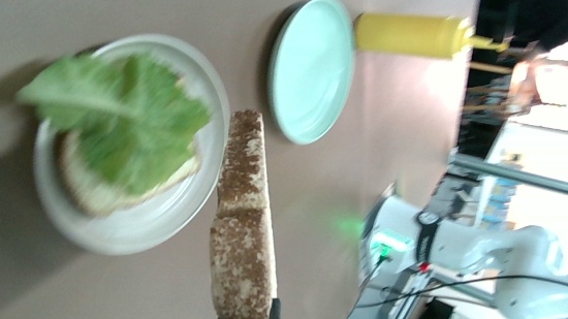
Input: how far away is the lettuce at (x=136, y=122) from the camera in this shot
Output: 32.1 centimetres
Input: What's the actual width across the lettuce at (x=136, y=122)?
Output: 12.9 centimetres
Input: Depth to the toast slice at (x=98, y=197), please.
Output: 34.6 centimetres
